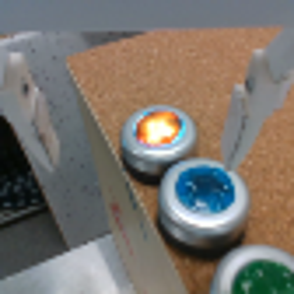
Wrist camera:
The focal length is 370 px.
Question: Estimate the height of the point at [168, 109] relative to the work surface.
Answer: 4.1 cm.

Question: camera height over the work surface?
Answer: 26.3 cm.

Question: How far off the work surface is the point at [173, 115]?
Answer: 4.3 cm.

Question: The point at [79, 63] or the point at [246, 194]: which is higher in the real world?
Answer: The point at [246, 194].

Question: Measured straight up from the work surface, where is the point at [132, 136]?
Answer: 3.9 cm.

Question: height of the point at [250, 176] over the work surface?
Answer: 0.0 cm.

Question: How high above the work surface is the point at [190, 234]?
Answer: 2.9 cm.

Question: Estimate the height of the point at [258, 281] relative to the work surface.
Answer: 4.1 cm.

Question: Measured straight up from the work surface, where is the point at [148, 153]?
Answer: 3.7 cm.

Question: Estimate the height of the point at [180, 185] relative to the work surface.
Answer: 4.4 cm.

